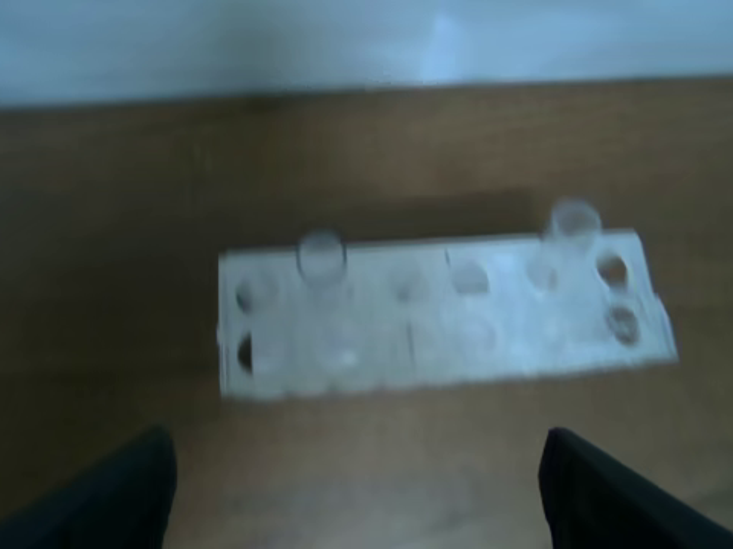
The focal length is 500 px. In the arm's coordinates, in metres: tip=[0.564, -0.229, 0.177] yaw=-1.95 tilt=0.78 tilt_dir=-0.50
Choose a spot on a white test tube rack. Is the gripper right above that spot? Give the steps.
White test tube rack: pixel (440, 328)
Going straight down, the gripper lands at: (334, 439)
Error right in the image ~ 0.039 m
Error up in the image ~ 0.046 m
Image right, in the arm's axes = (cos(yaw), sin(yaw)) = (cos(-1.95), sin(-1.95)) = (-0.370, -0.929)
Image up, in the arm's axes = (-sin(yaw), cos(yaw)) = (0.929, -0.370)
Move = error right * image right + error up * image up = 0.039 * (-0.370, -0.929) + 0.046 * (0.929, -0.370) = (0.028, -0.053) m
New position = tip + move = (0.564, -0.229) + (0.028, -0.053) = (0.592, -0.282) m
Distance to move = sqrt(0.028**2 + (-0.053)**2) = 0.060 m
Lined up (within 0.02 m)? 0.060 >= 0.02, so no
